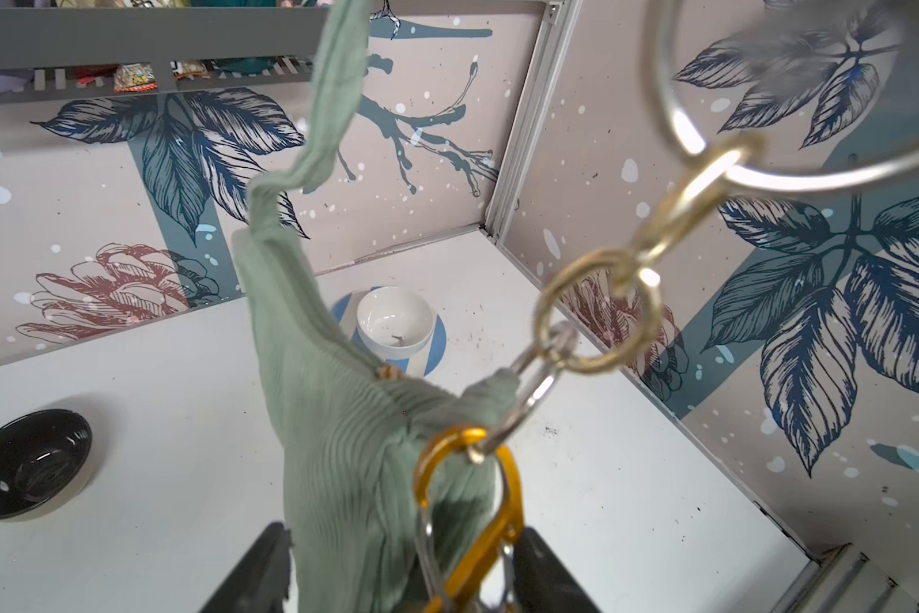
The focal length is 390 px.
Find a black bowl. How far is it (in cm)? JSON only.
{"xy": [28, 460], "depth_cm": 43.9}
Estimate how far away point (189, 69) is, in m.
0.346
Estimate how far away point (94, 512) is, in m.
0.439
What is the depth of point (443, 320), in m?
0.689
